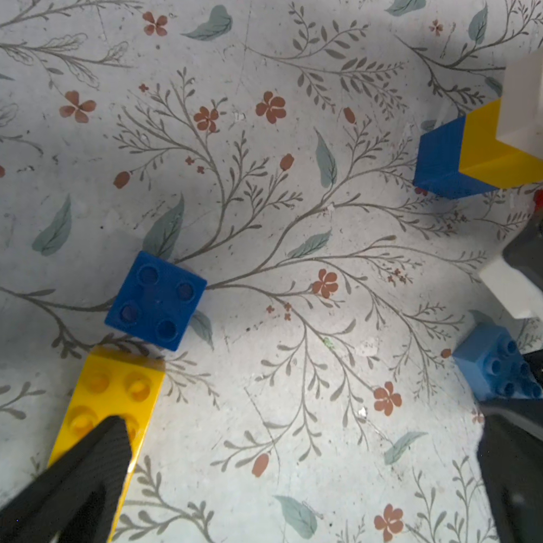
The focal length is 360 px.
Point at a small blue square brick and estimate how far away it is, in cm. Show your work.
Location: (158, 298)
Edge pixels: (121, 286), (190, 318)
Size in pixels = sqrt((190 - 121)^2 + (318 - 286)^2) = 76 px
True size: about 3.1 cm
Depth = focal length * true size / size in pixels = 360 * 3.1 / 76 = 14.7 cm
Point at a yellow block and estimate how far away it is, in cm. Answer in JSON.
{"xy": [498, 164], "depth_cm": 17.9}
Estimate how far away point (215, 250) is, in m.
0.185
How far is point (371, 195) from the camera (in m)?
0.218
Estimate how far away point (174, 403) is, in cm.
17.3
